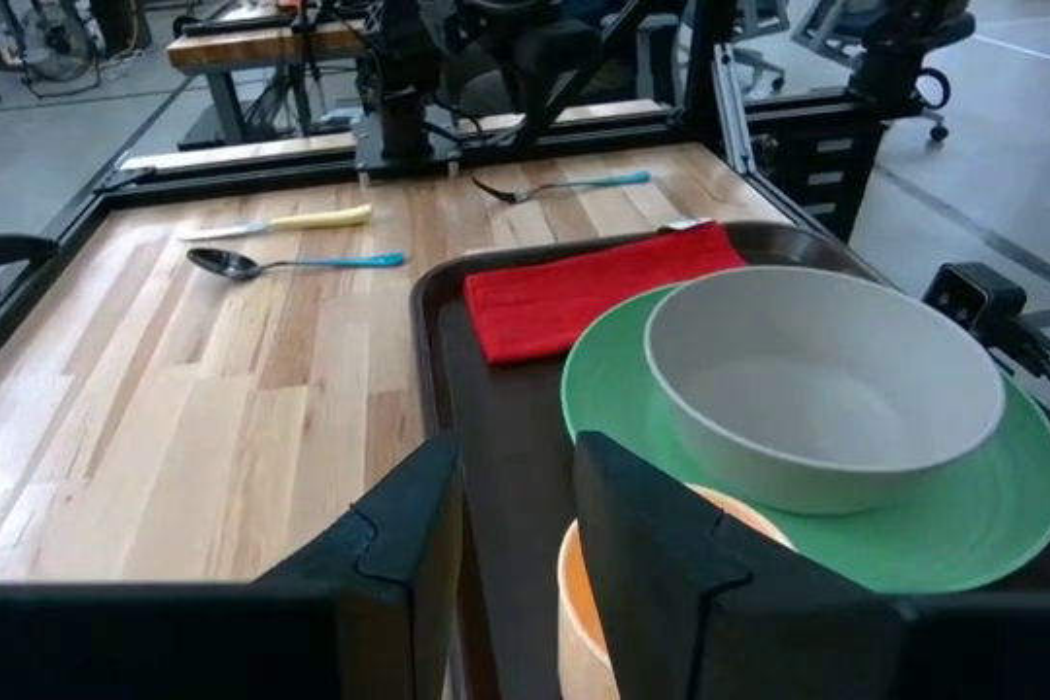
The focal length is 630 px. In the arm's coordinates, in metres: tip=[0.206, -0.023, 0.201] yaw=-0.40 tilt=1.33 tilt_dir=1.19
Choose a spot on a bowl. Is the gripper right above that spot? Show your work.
Bowl: at (835, 389)
Going straight down, the gripper lands: below the picture
Offset right in the picture: about 0.204 m
Offset up in the picture: about 0.232 m
Picture right, in the arm's axes = (cos(yaw), sin(yaw)) = (cos(-0.40), sin(-0.40)) = (0.921, -0.389)
Picture up, in the arm's axes = (-sin(yaw), cos(yaw)) = (0.389, 0.921)
Move = offset right * picture right + offset up * picture up = 0.204 * (0.921, -0.389) + 0.232 * (0.389, 0.921) = (0.278, 0.134) m
New position = tip + move = (0.206, -0.023) + (0.278, 0.134) = (0.484, 0.111) m
Length of the move = sqrt(0.278^2 + 0.134^2) = 0.309 m
Lined up (within 0.02 m)? 0.309 >= 0.02, so no
